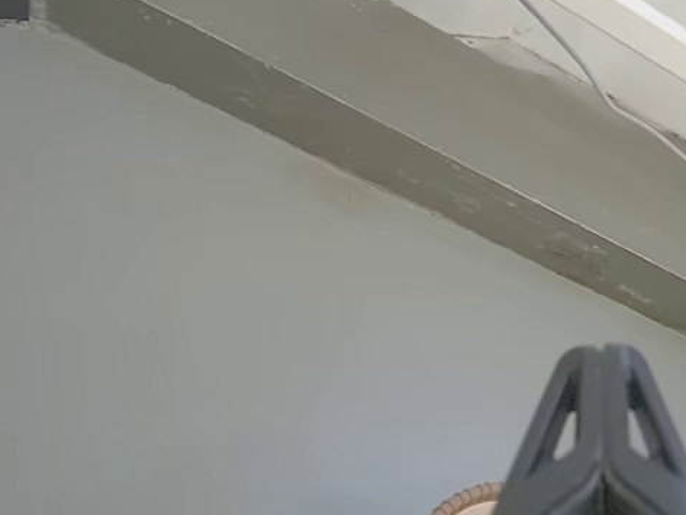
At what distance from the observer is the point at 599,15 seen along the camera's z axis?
72.0 cm

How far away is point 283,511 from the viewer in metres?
0.526

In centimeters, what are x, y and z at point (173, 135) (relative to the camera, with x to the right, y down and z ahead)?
(-14.9, -11.1, 75.4)

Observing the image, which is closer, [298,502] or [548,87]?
[298,502]

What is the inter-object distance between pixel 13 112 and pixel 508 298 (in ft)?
1.516

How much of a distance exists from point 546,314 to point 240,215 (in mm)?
312

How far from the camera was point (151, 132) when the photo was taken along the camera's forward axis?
749 millimetres

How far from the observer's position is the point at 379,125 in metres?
0.746

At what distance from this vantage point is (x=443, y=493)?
56.3 cm

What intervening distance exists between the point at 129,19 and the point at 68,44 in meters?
0.069

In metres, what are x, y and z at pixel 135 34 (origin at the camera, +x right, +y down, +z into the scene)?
(-0.185, -0.208, 0.778)

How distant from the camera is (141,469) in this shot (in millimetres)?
526

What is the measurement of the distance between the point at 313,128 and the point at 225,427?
337mm

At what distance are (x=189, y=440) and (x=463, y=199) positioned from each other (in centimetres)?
36.9

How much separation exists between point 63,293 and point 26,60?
0.269 meters

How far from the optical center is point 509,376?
66.3 centimetres

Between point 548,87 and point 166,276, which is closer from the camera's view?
point 166,276

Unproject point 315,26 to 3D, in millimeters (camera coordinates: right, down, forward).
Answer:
(-24, -244, 823)

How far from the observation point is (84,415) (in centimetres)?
54.5

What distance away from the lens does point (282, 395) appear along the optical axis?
1.940 ft

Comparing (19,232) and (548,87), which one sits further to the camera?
(548,87)
